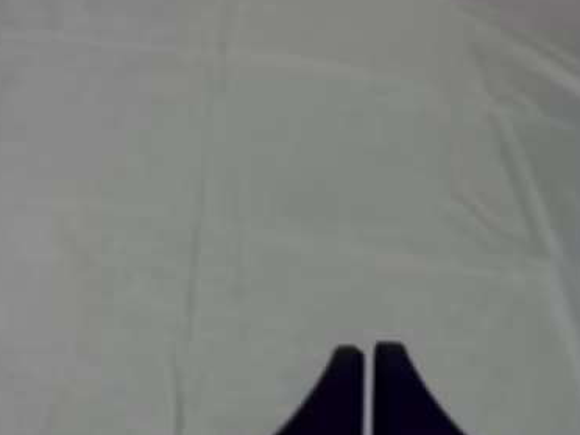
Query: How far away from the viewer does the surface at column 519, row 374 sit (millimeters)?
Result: ~300 mm.
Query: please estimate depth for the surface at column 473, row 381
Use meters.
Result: ~0.295 m.
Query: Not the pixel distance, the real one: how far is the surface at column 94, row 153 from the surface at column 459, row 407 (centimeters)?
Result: ~26.4 cm.
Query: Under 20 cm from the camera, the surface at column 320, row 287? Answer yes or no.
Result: No.
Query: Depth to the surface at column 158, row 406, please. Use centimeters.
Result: ~26.7 cm.
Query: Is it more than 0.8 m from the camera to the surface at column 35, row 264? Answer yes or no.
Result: No.
